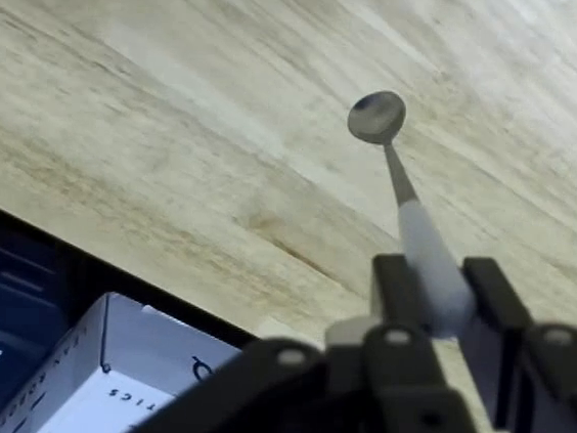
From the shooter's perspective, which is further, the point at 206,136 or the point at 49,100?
the point at 206,136

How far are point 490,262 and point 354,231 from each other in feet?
1.093

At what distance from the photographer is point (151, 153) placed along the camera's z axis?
43.5 cm

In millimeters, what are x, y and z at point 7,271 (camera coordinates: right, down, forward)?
(-274, 54, 739)

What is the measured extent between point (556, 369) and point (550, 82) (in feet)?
1.200

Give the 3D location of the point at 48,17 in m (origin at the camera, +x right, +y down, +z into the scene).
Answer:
(-0.120, -0.100, 0.381)

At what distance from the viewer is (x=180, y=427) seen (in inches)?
4.02

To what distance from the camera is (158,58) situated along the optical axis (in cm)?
40.2

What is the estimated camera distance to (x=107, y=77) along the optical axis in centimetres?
40.4

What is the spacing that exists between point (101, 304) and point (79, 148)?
14.40 inches

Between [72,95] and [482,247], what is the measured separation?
28.8 centimetres

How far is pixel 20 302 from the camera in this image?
753 mm

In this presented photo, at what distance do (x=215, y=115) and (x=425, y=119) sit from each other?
0.412 ft

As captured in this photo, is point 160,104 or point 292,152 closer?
point 160,104

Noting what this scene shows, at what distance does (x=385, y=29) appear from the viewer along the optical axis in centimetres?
41.1

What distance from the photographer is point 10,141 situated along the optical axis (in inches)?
16.44

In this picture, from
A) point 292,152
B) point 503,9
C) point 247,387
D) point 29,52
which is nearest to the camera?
point 247,387

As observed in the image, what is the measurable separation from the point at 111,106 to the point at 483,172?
23.4 cm

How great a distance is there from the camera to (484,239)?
0.515 m

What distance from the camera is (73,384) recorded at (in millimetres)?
739

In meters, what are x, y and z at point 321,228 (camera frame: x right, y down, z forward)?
(0.022, 0.008, 0.486)

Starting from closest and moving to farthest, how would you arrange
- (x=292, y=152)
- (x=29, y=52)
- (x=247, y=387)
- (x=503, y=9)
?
(x=247, y=387) → (x=29, y=52) → (x=503, y=9) → (x=292, y=152)

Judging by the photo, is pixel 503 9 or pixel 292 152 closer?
pixel 503 9
